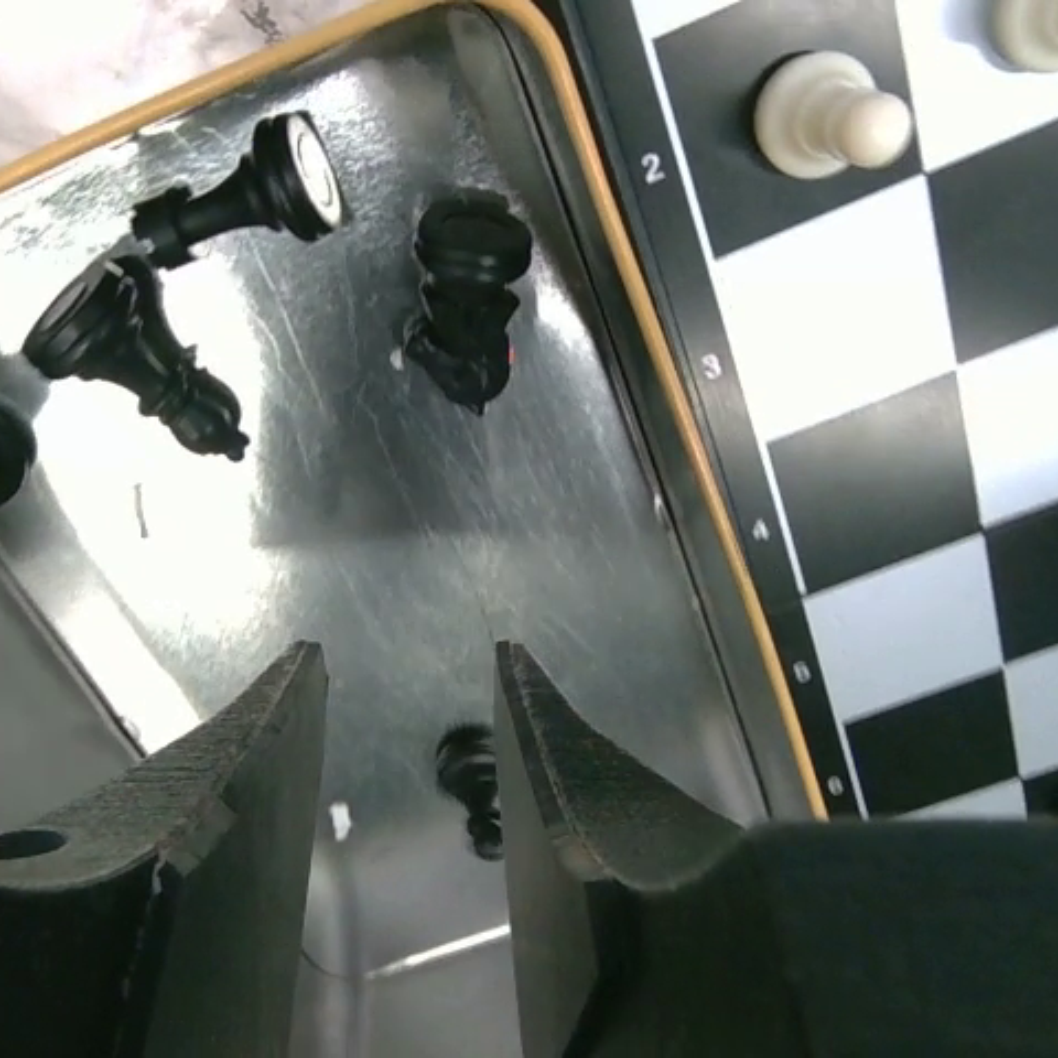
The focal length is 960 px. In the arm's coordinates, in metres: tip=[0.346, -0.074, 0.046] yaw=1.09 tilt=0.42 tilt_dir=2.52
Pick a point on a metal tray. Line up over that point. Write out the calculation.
Metal tray: pixel (415, 530)
Spot straight below the gripper: (402, 566)
Error right in the picture ≈ 0.003 m
Error up in the picture ≈ 0.007 m
Picture right, in the arm's axes = (cos(yaw), sin(yaw)) = (cos(1.09), sin(1.09)) = (0.462, 0.887)
Picture up, in the arm's axes = (-sin(yaw), cos(yaw)) = (-0.887, 0.462)
Move = error right × picture right + error up × picture up = 0.003 × (0.462, 0.887) + 0.007 × (-0.887, 0.462) = (-0.005, 0.006) m
Goal = tip + move = (0.346, -0.074) + (-0.005, 0.006) = (0.341, -0.068) m
Distance to move = √((-0.005)² + 0.006²) = 0.008 m
Lined up before the move (within 0.02 m)? 0.008 < 0.02, so yes
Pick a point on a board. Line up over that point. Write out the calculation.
Board: pixel (1026, 336)
Spot straight below the gripper: (402, 566)
Error right in the picture ≈ 0.098 m
Error up in the picture ≈ 0.046 m
Picture right, in the arm's axes = (cos(yaw), sin(yaw)) = (cos(1.09), sin(1.09)) = (0.462, 0.887)
Picture up, in the arm's axes = (-sin(yaw), cos(yaw)) = (-0.887, 0.462)
Move = error right × picture right + error up × picture up = 0.098 × (0.462, 0.887) + 0.046 × (-0.887, 0.462) = (0.004, 0.108) m
Goal = tip + move = (0.346, -0.074) + (0.004, 0.108) = (0.350, 0.034) m
Distance to move = √(0.004² + 0.108²) = 0.108 m
Lined up before the move (within 0.02 m)? 0.108 ≥ 0.02, so no
